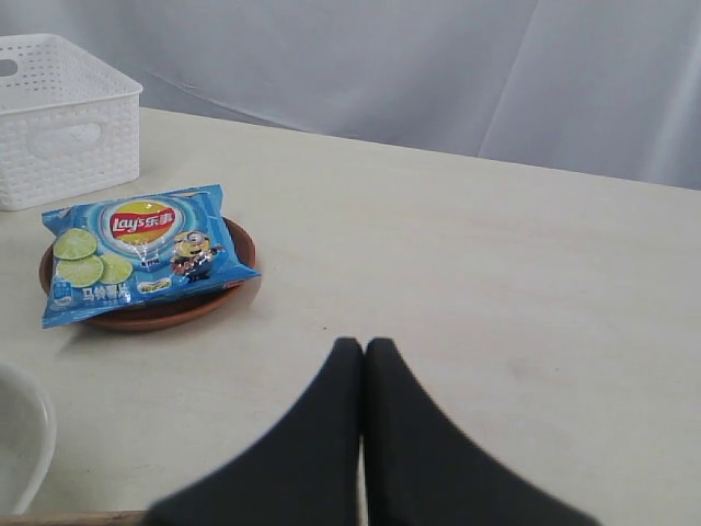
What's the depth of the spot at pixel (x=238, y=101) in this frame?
~96.0 cm

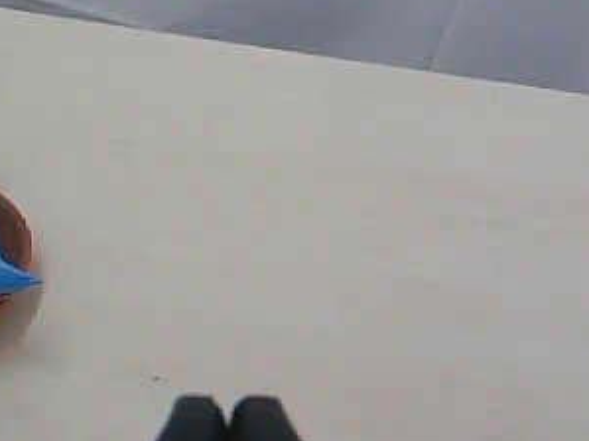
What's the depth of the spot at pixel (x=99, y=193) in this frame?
~50.1 cm

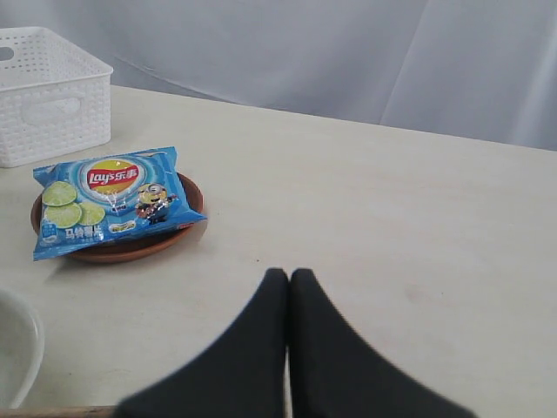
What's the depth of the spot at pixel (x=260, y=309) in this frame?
~9.4 cm

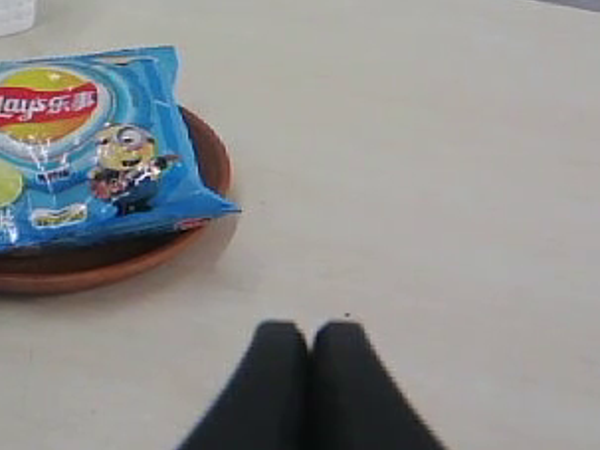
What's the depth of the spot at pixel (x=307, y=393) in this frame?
~10.3 cm

